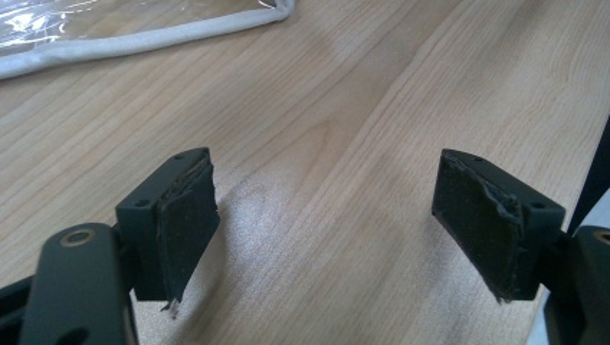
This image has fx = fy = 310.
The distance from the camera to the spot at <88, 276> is 2.2 inches.
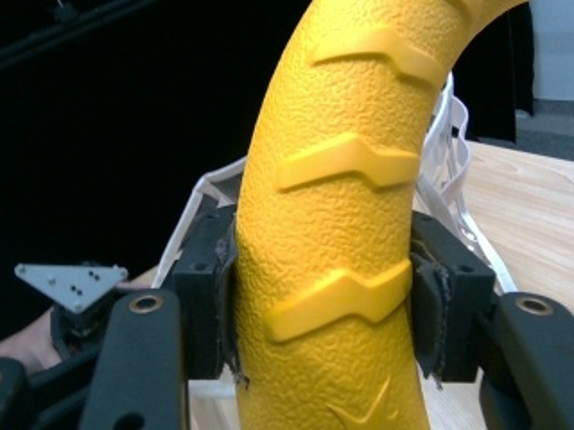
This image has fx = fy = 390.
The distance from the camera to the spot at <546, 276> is 14.0 inches.
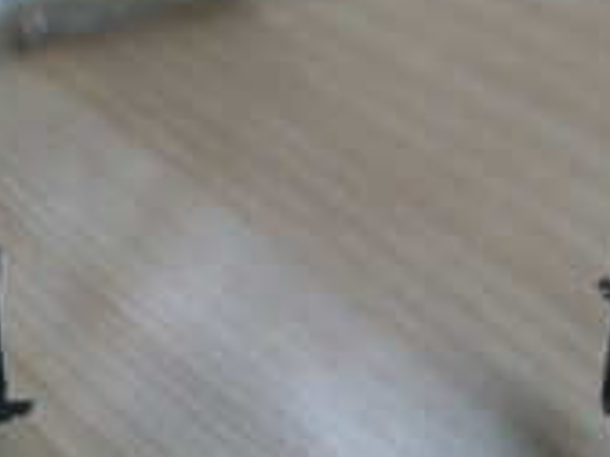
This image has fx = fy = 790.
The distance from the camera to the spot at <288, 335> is 4.8 inches.
